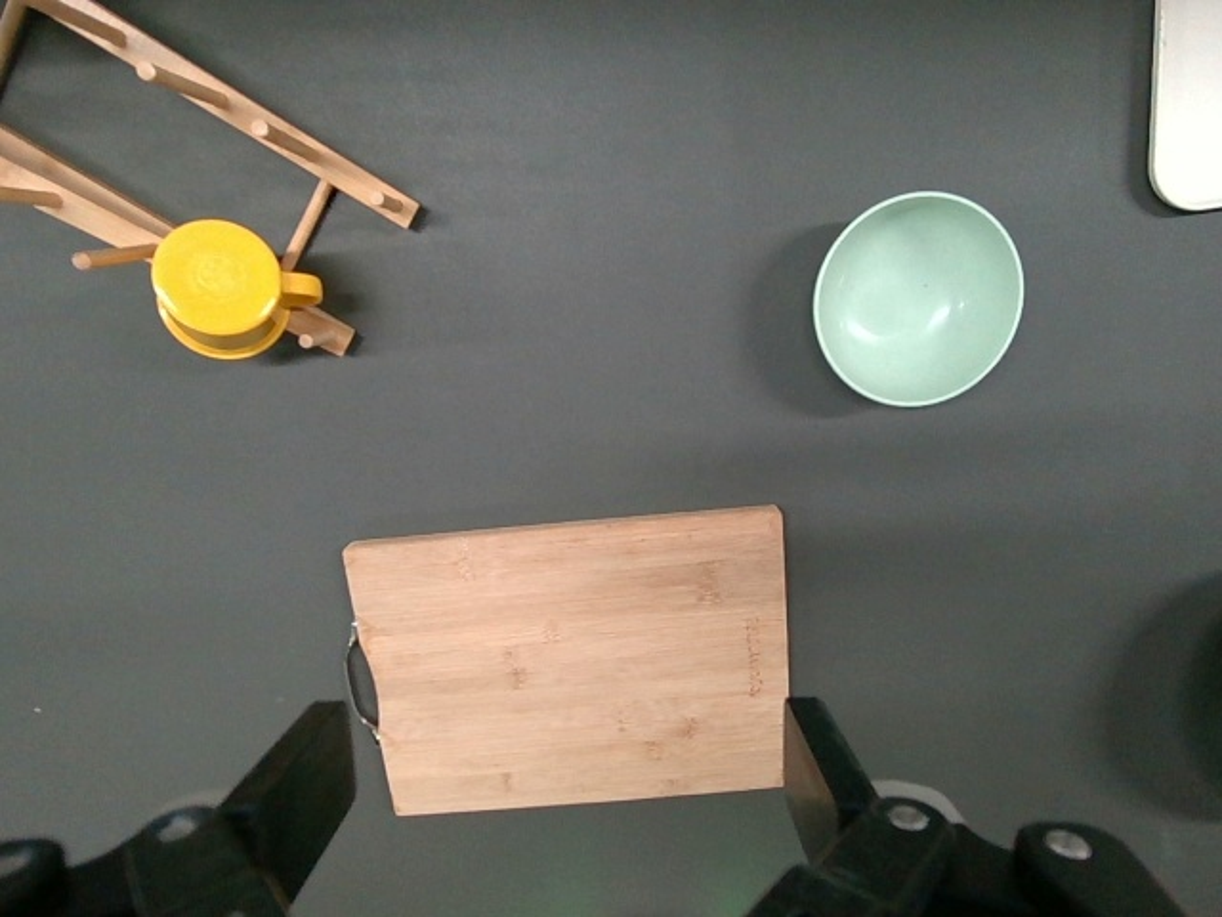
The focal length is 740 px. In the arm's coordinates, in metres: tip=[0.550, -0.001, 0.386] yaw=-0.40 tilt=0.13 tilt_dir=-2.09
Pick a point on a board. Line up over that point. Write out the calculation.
Board: at (575, 652)
Spot straight below the gripper: (610, 437)
Error right in the image ≈ -0.031 m
Error up in the image ≈ -0.167 m
Image right, in the arm's axes = (cos(yaw), sin(yaw)) = (cos(-0.40), sin(-0.40)) = (0.921, -0.389)
Image up, in the arm's axes = (-sin(yaw), cos(yaw)) = (0.389, 0.921)
Move = error right × image right + error up × image up = -0.031 × (0.921, -0.389) + (-0.167) × (0.389, 0.921) = (-0.094, -0.142) m
New position = tip + move = (0.550, -0.001) + (-0.094, -0.142) = (0.456, -0.143) m
Length of the move = √((-0.094)² + (-0.142)²) = 0.170 m
Lined up already (within 0.02 m)? 0.170 ≥ 0.02, so no
